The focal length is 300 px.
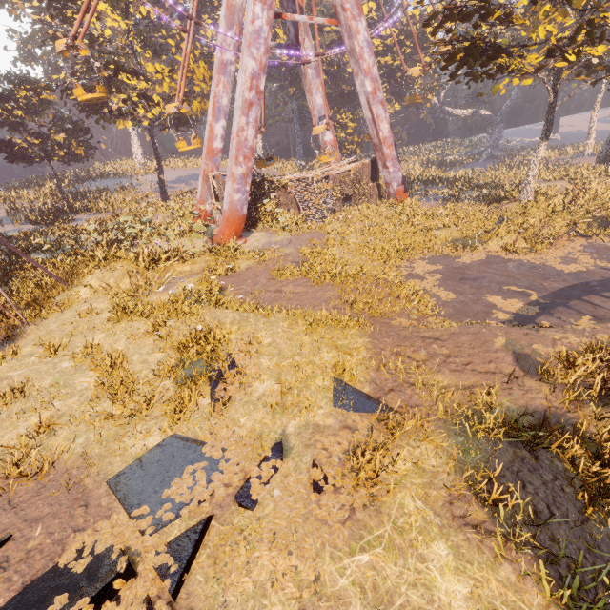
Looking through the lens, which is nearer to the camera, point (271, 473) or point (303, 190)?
point (271, 473)

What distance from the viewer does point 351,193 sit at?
84.8 ft

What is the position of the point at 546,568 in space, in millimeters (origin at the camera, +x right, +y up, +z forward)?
(3079, -3358, 3887)

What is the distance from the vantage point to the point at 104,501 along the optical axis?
5328 mm

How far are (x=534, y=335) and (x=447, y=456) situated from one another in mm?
5181

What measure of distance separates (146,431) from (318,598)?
471 cm

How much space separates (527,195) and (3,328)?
27.5 metres

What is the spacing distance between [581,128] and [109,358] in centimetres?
10411

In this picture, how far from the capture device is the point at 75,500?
5.38 m

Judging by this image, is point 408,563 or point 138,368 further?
point 138,368

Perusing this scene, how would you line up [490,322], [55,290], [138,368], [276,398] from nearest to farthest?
[276,398] → [138,368] → [490,322] → [55,290]

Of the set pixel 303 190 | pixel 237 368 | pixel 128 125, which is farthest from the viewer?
pixel 128 125

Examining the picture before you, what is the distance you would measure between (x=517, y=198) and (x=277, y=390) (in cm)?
2262

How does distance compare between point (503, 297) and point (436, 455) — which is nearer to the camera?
point (436, 455)

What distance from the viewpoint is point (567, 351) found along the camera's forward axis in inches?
285

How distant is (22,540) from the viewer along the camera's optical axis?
4.86 m

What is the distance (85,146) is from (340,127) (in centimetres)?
3122

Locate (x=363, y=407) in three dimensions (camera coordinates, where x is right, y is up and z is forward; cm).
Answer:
(124, -218, 648)

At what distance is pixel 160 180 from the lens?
1236 inches

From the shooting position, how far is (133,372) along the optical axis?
802cm

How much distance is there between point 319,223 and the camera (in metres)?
22.3

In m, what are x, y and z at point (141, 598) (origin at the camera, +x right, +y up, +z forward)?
(-2.18, -3.91, 4.07)

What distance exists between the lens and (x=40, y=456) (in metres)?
6.29
